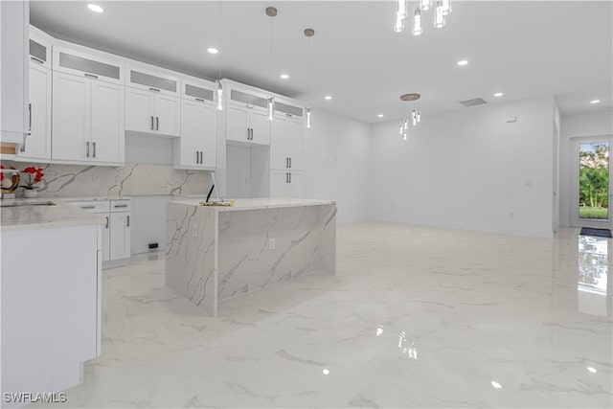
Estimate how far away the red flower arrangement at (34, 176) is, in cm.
365.8
